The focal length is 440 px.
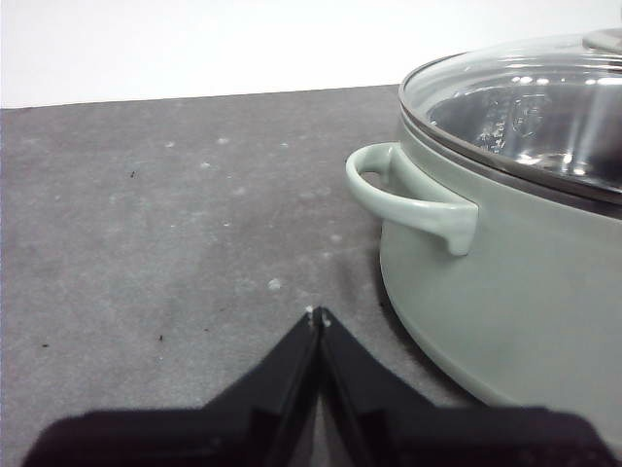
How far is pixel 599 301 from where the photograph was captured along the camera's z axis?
159 mm

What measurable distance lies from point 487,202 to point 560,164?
19.5 centimetres

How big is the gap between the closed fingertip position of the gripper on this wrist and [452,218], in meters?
0.08

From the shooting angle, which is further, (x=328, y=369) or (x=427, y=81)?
(x=427, y=81)

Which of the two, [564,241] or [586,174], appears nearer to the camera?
[564,241]

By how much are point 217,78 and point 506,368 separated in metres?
0.66

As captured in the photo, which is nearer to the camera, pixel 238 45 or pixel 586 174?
pixel 586 174

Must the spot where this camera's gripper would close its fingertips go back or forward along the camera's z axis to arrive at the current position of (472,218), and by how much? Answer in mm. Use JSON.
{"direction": "forward", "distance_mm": 48}

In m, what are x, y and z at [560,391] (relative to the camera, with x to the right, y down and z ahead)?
(0.099, 0.065, 0.182)

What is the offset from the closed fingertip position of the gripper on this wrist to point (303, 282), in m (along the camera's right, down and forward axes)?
(-0.011, 0.009, 0.196)

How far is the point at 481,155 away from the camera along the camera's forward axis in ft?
0.57

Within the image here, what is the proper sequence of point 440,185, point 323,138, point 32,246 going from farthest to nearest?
point 323,138 > point 32,246 > point 440,185

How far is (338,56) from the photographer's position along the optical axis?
722 millimetres

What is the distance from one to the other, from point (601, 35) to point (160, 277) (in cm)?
35.8

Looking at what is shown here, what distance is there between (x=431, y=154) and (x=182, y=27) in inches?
23.89

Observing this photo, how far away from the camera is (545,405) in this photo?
189 mm

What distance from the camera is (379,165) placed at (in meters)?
0.23

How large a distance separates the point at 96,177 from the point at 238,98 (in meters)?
0.29

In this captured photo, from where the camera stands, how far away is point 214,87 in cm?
72.5

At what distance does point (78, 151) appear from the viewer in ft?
1.79

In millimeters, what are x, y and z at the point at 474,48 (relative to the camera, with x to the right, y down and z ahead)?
(261, -311, 742)

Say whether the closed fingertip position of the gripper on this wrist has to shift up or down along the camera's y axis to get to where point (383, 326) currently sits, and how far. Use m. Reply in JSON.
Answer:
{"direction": "down", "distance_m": 0.034}

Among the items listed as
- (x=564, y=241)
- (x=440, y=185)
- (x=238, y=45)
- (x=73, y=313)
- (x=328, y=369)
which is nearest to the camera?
(x=328, y=369)

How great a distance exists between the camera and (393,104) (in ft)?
2.17

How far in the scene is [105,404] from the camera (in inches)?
9.75

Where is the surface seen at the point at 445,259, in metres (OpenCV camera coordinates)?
(0.059, 0.012, 0.206)

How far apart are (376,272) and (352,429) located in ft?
0.85
